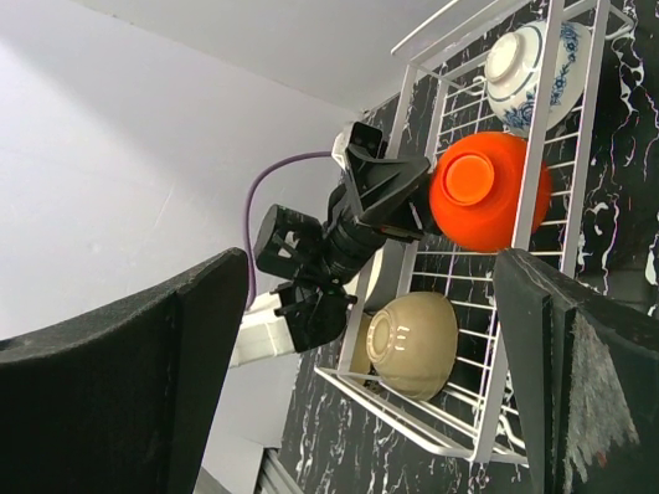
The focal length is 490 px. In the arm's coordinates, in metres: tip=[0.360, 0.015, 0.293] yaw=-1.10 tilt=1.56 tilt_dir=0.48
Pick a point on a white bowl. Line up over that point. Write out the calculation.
White bowl: at (514, 58)
Where the gripper would land: right of the image
Error right in the image ≈ -0.049 m
Error up in the image ≈ 0.287 m
Image right, in the arm's axes = (cos(yaw), sin(yaw)) = (cos(-1.10), sin(-1.10)) = (0.454, -0.891)
Image up, in the arm's axes = (-sin(yaw), cos(yaw)) = (0.891, 0.454)
Move = error right · image right + error up · image up = -0.049 · (0.454, -0.891) + 0.287 · (0.891, 0.454) = (0.233, 0.174) m
Target = tip + move = (0.360, 0.015) + (0.233, 0.174) = (0.593, 0.189) m
Distance to move = √(0.233² + 0.174²) = 0.291 m
Lined up before moving (within 0.02 m)? 0.291 ≥ 0.02, so no
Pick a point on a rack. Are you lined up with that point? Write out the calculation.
Rack: at (487, 420)
Where the gripper would land: right of the image
Error right in the image ≈ -0.150 m
Error up in the image ≈ 0.008 m
Image right, in the arm's axes = (cos(yaw), sin(yaw)) = (cos(-1.10), sin(-1.10)) = (0.454, -0.891)
Image up, in the arm's axes = (-sin(yaw), cos(yaw)) = (0.891, 0.454)
Move = error right · image right + error up · image up = -0.150 · (0.454, -0.891) + 0.008 · (0.891, 0.454) = (-0.061, 0.137) m
Target = tip + move = (0.360, 0.015) + (-0.061, 0.137) = (0.299, 0.152) m
Distance to move = √((-0.061)² + 0.137²) = 0.150 m
Lined up (within 0.02 m)? 0.150 ≥ 0.02, so no
